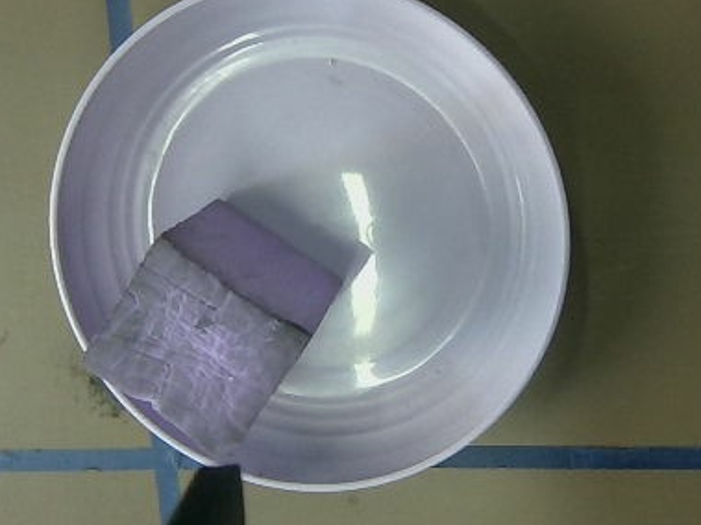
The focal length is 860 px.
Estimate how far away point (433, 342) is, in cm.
34.8
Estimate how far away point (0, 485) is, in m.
0.382
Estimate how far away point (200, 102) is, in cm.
34.0
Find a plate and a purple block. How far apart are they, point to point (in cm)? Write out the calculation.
Plate: pixel (322, 102), depth ≈ 33.7 cm
Purple block: pixel (261, 265), depth ≈ 32.2 cm
Gap in the image plane ≈ 6.6 cm
Depth gap = 33.7 - 32.2 = 1.5 cm
Straight-line distance = sqrt(gap in the image plane^2 + depth gap^2) = sqrt(6.6^2 + 1.5^2) = 6.8 cm
